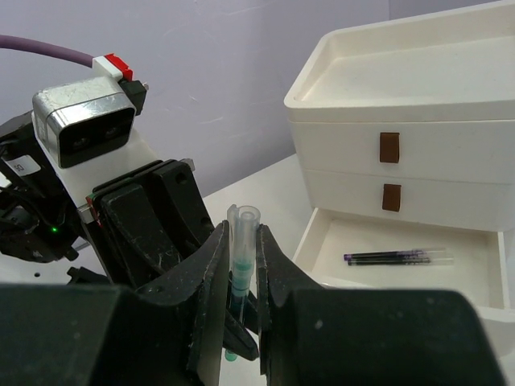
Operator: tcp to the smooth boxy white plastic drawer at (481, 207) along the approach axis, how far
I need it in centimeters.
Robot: 13.9 cm.
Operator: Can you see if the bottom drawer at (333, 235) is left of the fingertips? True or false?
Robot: False.
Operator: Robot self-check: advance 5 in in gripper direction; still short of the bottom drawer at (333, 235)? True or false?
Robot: True.
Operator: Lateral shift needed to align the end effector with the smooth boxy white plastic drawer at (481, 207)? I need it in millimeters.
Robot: It comes to 264 mm to the right.
